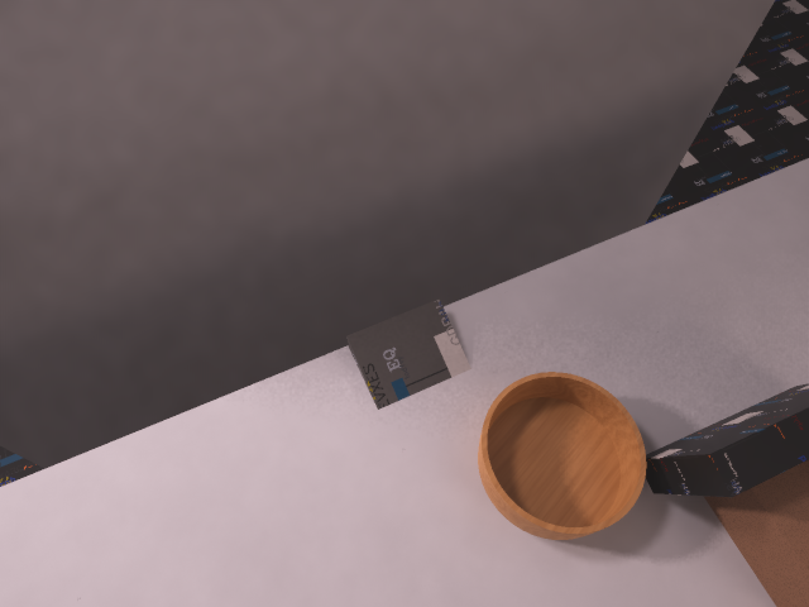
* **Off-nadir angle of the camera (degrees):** 31
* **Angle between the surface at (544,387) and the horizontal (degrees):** 87
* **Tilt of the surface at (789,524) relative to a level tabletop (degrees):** 0
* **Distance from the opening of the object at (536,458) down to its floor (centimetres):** 4.1
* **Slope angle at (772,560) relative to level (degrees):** 90
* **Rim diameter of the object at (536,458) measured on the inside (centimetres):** 12.0
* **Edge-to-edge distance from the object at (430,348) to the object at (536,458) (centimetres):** 4.5
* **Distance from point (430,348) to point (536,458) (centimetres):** 13.4
